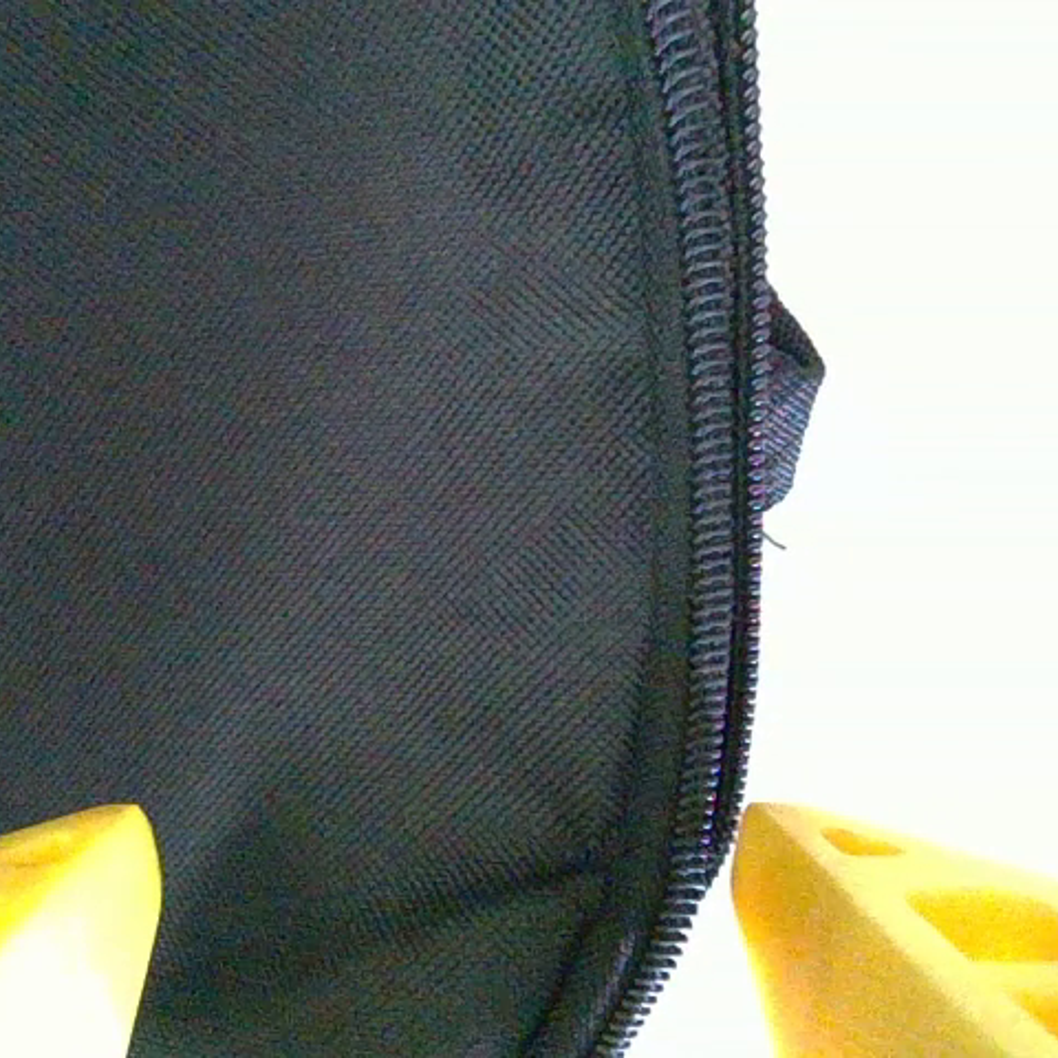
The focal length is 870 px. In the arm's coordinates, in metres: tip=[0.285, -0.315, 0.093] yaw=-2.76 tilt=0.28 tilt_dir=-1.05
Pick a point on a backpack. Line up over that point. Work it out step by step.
Backpack: pixel (166, 441)
Spot straight below the gripper: (452, 774)
Error right in the image ≈ -0.036 m
Error up in the image ≈ 0.042 m
Image right, in the arm's axes = (cos(yaw), sin(yaw)) = (cos(-2.76), sin(-2.76)) = (-0.928, -0.372)
Image up, in the arm's axes = (-sin(yaw), cos(yaw)) = (0.372, -0.928)
Move = error right · image right + error up · image up = -0.036 · (-0.928, -0.372) + 0.042 · (0.372, -0.928) = (0.049, -0.026) m
Target = tip + move = (0.285, -0.315) + (0.049, -0.026) = (0.334, -0.341) m
Length of the move = √(0.049² + (-0.026)²) = 0.055 m
Already lined up (within 0.02 m)? 0.055 ≥ 0.02, so no
